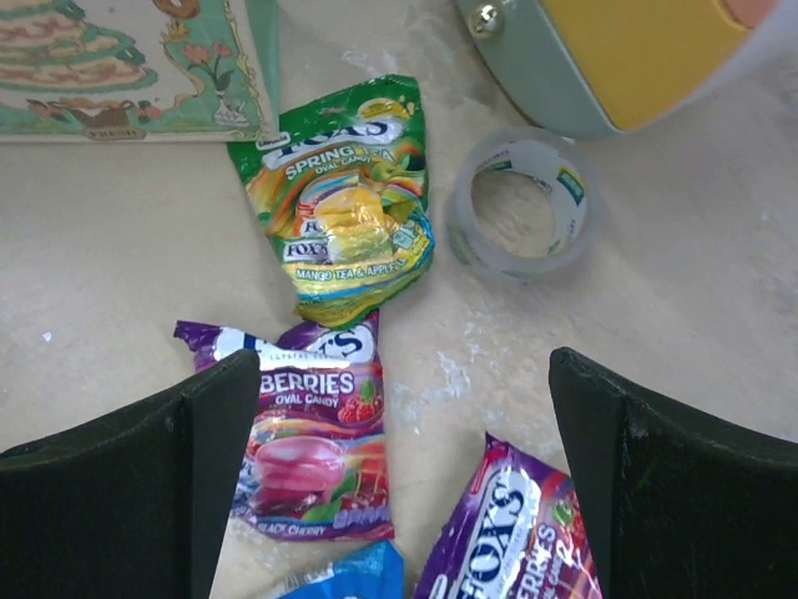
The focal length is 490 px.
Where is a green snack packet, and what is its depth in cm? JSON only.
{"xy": [337, 190], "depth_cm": 28.7}
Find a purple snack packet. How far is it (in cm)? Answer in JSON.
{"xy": [511, 542], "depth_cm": 28.8}
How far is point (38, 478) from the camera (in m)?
0.06
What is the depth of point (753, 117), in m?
0.39
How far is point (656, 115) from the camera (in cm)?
24.4
